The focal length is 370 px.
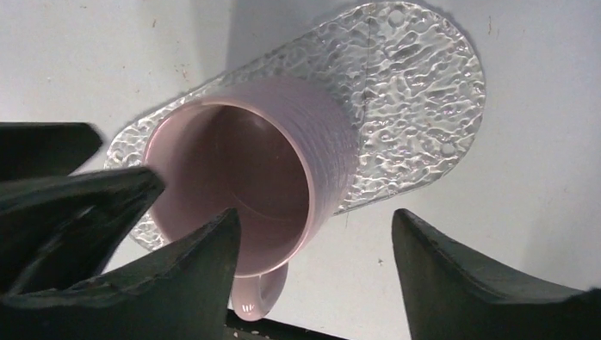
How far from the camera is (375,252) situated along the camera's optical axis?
0.256m

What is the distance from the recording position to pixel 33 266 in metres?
0.117

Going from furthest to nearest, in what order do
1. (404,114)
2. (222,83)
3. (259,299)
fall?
(222,83) → (404,114) → (259,299)

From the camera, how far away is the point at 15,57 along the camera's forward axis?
307 millimetres

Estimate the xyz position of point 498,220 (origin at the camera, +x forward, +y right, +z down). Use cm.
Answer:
(22.6, 12.4, 3.2)

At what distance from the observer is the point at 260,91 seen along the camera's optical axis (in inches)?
7.45

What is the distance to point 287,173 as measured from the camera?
251mm

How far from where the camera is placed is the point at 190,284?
89 mm

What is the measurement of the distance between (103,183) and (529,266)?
0.790 ft

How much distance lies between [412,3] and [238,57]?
0.115 meters

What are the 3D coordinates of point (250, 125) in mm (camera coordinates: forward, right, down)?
(247, -33, -30)

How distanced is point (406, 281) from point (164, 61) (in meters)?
0.229

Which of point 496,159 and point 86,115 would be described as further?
point 86,115

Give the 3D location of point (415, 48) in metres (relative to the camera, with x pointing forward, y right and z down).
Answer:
(0.215, 0.068, -0.071)

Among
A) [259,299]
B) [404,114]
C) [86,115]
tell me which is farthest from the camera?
[86,115]

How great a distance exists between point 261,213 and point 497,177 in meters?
0.154

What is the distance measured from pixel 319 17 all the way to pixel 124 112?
6.53 inches

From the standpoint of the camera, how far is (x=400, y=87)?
0.223m

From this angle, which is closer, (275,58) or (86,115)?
(275,58)

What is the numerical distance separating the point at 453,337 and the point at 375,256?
18.1cm

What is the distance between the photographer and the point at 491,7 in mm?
198

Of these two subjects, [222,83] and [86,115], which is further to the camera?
[86,115]

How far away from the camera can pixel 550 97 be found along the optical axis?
0.200 m
